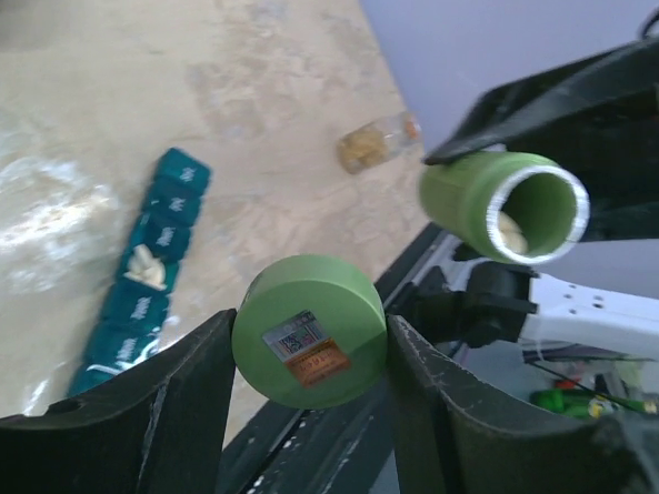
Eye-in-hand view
Taking depth into account, the spot at pixel (402,454) and the spot at pixel (68,80) are 34.3 cm apart.
The distance from the camera to the spot at pixel (477,301) minus the distance to the spot at pixel (402,454) comes out to 36.3 cm.
As far as I can tell, the spot at pixel (68,80) is 31.7 cm from the camera.
As for the spot at pixel (470,385) and the spot at pixel (117,181), the farther away is the spot at pixel (117,181).
Between the spot at pixel (151,292) and the spot at pixel (121,8), the nearer to the camera turns out to be the spot at pixel (151,292).
